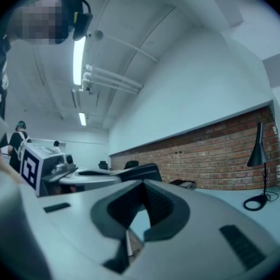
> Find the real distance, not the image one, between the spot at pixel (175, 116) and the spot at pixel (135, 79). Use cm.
164.2
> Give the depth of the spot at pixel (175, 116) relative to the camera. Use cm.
91.6
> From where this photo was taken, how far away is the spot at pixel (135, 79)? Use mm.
1825
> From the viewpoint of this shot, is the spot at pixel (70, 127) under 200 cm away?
nope
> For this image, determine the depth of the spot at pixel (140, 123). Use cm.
160.6
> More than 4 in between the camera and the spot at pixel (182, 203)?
nope
